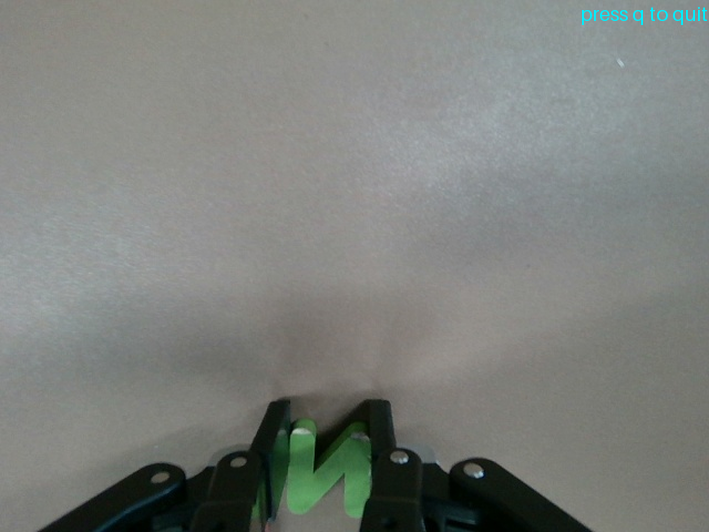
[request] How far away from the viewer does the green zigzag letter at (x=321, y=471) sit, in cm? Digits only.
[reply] 14.5
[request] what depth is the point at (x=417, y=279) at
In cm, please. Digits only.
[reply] 15.7
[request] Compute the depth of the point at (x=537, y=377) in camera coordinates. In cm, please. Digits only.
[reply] 15.9
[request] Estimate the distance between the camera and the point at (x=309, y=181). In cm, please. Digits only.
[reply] 15.4
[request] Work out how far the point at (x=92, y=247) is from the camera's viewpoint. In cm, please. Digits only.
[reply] 15.5
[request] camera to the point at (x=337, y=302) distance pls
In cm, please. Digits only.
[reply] 15.7
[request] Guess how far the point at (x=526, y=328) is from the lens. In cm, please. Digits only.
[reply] 15.8
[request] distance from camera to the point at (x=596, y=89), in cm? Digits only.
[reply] 15.3
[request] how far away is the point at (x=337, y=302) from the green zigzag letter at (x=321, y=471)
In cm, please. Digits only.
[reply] 5.8
